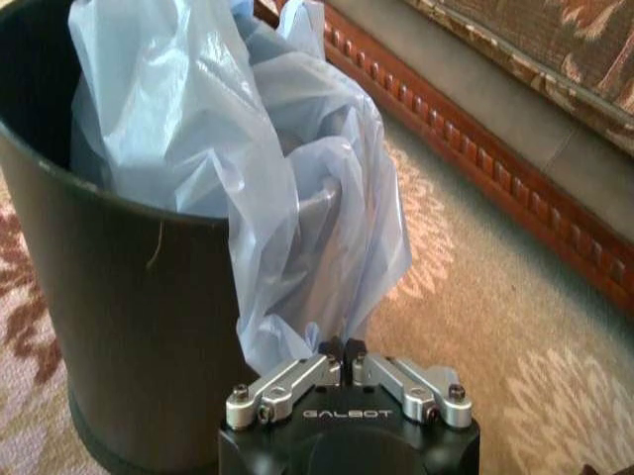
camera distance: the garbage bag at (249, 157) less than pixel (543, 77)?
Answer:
yes
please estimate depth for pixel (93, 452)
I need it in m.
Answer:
0.286 metres
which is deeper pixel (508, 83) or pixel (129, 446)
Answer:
pixel (508, 83)
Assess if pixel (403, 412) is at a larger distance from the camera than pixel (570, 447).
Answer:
no
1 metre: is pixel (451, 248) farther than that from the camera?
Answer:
no
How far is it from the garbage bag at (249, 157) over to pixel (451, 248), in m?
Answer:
0.593 metres
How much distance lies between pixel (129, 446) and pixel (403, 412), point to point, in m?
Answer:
0.247 metres
